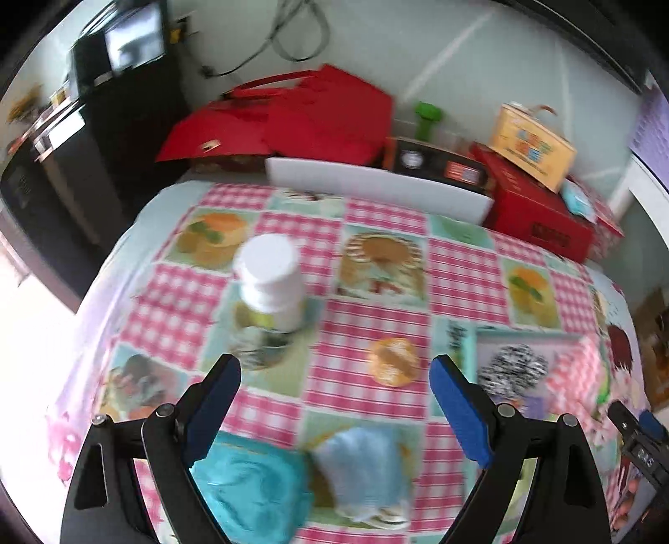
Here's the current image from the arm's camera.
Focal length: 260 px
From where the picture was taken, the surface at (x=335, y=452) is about 7 inches away.
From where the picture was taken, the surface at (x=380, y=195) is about 16 inches away.
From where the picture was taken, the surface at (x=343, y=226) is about 14 inches away.
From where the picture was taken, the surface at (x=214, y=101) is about 21 inches away.
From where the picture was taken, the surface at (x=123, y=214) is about 21 inches away.
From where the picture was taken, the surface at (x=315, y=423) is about 9 inches away.
